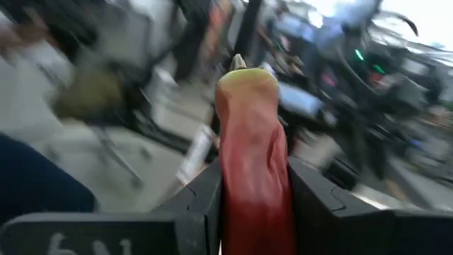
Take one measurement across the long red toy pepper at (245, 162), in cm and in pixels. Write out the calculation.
Actual size: about 2.5 cm
Endpoints: (221, 164), (286, 161)
Size in pixels = sqrt((286 - 221)^2 + (164 - 161)^2) = 65 px
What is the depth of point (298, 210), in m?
0.083
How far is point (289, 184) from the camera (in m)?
0.088
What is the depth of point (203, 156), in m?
0.586
